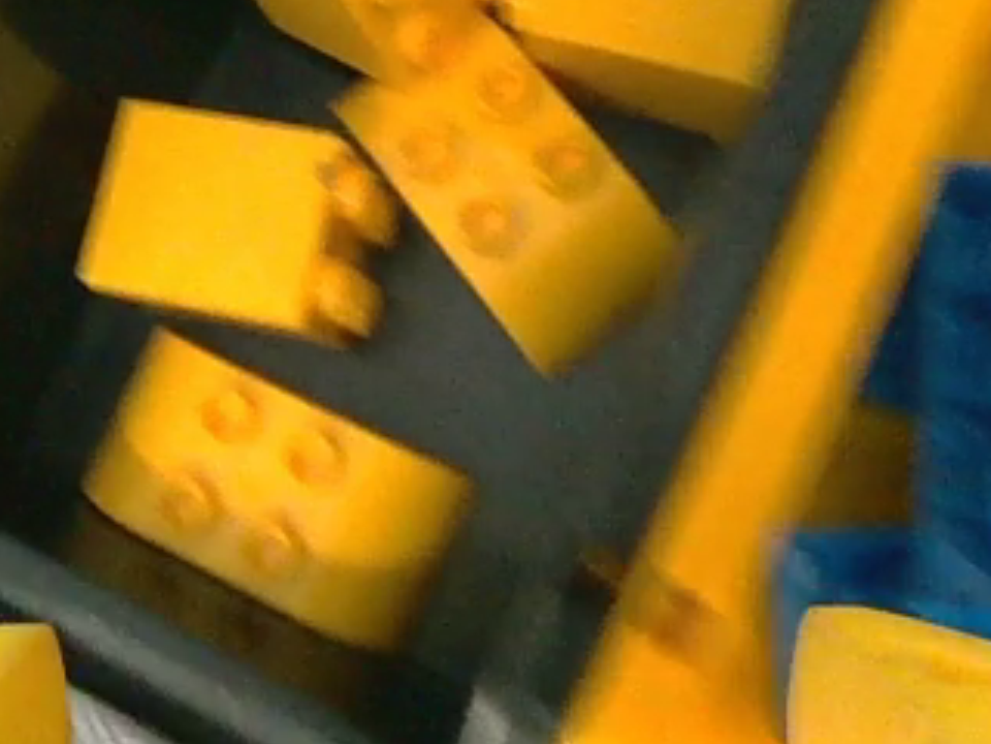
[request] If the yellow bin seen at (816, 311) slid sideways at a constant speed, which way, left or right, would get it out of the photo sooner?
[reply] right
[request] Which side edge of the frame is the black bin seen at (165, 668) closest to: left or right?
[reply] left
